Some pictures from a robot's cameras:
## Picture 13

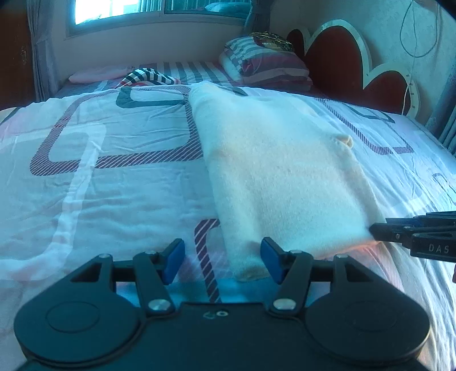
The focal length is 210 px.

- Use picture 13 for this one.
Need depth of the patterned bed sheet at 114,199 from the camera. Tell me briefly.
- Approximately 18 cm.
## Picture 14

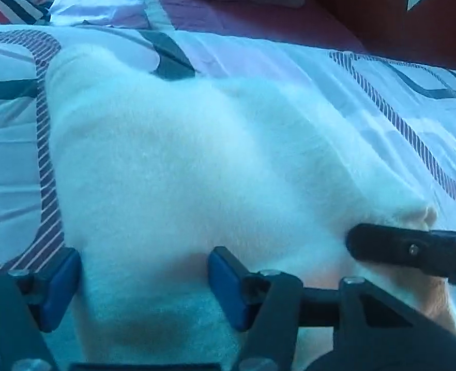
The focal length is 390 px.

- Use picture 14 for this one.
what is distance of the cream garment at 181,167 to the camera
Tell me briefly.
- Estimated at 18 cm.
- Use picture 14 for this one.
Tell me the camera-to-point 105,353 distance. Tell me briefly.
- 13 cm.
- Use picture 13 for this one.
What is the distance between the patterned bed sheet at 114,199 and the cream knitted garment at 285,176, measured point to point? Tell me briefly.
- The distance is about 16 cm.
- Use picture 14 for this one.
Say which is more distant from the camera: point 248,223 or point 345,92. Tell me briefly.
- My answer is point 345,92.
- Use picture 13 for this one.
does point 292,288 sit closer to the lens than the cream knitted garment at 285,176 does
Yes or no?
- Yes
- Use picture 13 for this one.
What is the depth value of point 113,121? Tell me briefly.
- About 27 cm.
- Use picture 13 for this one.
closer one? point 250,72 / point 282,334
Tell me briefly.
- Looks like point 282,334.
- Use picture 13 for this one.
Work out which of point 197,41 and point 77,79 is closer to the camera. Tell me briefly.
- Point 77,79, I think.
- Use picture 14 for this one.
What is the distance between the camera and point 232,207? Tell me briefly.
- It's about 18 cm away.
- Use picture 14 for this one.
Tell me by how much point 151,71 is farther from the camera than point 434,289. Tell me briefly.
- 11 cm farther.
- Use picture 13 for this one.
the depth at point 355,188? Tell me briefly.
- It's roughly 20 cm from the lens.
